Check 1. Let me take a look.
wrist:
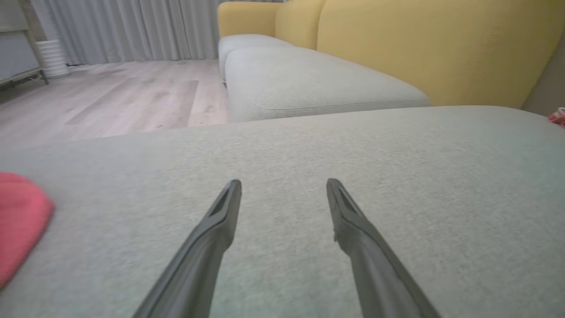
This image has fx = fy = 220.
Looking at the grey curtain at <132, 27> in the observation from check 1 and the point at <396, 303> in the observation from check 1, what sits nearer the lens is the point at <396, 303> in the observation from check 1.
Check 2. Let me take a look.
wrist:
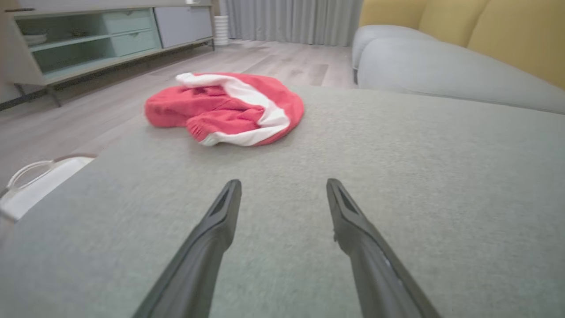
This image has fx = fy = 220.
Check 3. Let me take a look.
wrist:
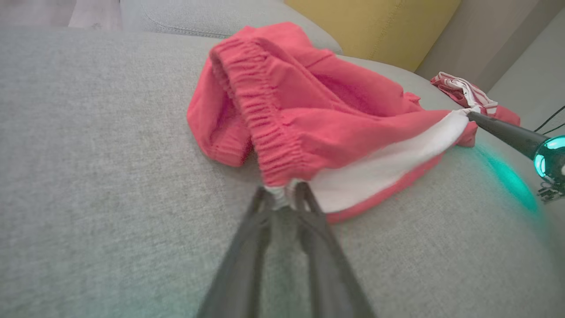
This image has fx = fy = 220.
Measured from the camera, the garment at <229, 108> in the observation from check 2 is 281 mm away.
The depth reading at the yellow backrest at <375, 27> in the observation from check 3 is 627 mm.
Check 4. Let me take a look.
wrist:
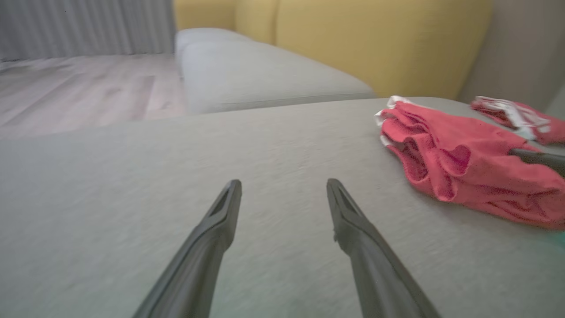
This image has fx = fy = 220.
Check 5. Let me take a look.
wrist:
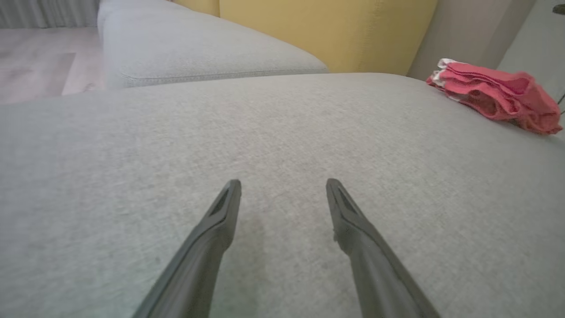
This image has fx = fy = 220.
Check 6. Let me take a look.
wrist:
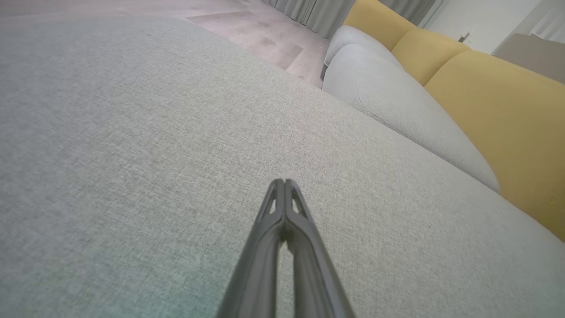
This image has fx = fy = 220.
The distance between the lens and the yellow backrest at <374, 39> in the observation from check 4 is 719 mm.
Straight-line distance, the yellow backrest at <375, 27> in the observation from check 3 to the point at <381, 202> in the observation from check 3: 687 mm.
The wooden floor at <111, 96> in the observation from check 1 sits 1644 mm from the camera.
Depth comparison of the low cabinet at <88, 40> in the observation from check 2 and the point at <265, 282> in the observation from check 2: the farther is the low cabinet at <88, 40> in the observation from check 2.
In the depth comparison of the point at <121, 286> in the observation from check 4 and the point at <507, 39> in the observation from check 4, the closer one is the point at <121, 286> in the observation from check 4.
